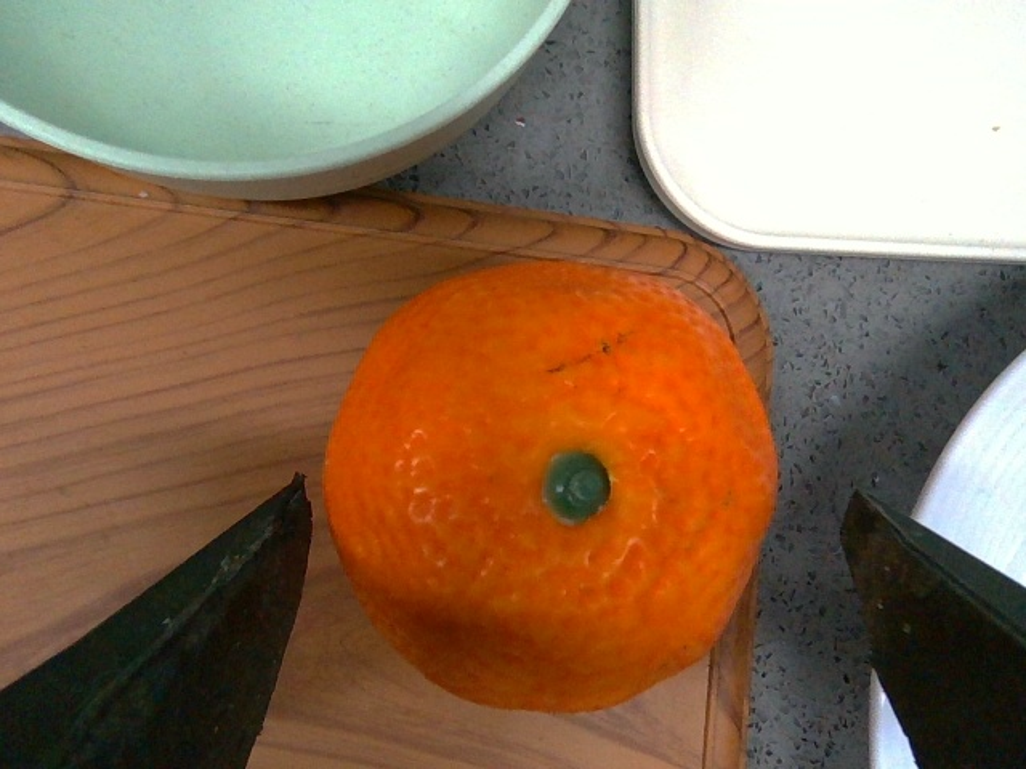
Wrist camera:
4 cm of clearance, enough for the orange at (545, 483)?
no
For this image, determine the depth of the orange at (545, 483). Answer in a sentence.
The distance between the lens and the orange at (545, 483) is 8 cm.
